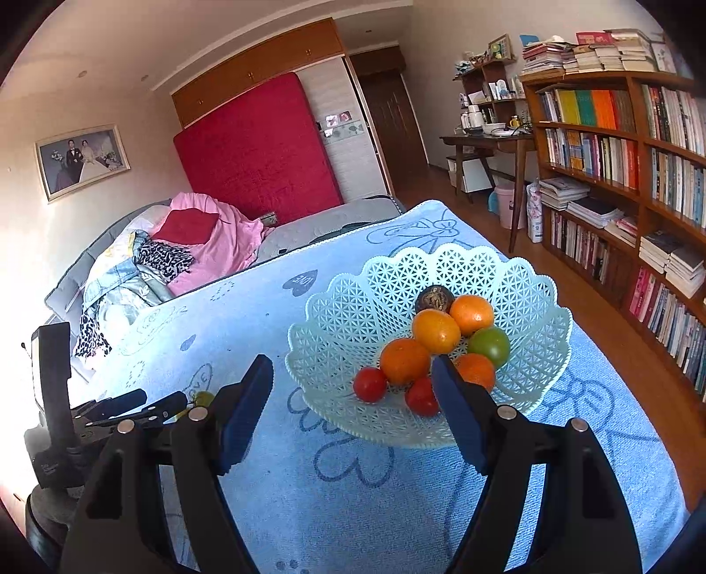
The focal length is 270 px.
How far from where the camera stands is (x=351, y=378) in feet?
0.701

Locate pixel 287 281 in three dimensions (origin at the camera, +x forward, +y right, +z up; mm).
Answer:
(456, -106, 15)

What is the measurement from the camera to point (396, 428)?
0.146 m

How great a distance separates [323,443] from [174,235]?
1.845 meters

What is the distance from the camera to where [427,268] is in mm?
279

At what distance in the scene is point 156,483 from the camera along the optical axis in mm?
53

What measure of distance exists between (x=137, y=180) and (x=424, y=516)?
3147 millimetres

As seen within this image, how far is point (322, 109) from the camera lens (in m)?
2.742

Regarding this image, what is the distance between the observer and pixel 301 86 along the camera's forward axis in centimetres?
236.2

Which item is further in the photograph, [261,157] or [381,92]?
[381,92]

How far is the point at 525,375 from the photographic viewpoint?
5.97 inches

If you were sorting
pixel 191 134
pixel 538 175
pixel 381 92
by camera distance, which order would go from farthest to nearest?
pixel 381 92
pixel 191 134
pixel 538 175

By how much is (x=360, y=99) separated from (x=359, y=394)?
11.530ft

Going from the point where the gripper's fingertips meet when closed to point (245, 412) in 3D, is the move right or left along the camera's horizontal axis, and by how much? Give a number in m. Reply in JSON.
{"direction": "left", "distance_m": 0.038}

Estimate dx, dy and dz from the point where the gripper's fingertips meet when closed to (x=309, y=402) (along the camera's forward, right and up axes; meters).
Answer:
(0.016, -0.024, -0.028)

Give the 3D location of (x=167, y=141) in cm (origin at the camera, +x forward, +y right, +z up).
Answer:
(245.5, -229.2, 185.3)

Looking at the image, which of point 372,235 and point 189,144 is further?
point 189,144

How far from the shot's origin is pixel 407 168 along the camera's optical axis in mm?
4935

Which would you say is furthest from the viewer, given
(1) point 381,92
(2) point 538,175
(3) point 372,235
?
(1) point 381,92

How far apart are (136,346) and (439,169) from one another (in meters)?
4.841

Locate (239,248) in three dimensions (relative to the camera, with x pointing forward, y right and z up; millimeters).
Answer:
(1789, -777, 292)

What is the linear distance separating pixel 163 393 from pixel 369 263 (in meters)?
0.328

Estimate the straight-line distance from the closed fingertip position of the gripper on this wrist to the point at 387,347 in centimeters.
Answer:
7.7

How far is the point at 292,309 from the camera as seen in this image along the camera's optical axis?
368 millimetres

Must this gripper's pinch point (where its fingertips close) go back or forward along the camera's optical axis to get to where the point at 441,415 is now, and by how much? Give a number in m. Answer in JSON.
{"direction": "forward", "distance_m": 0.035}

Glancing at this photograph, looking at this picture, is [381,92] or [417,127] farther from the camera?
[417,127]

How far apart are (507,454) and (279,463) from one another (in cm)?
18.5
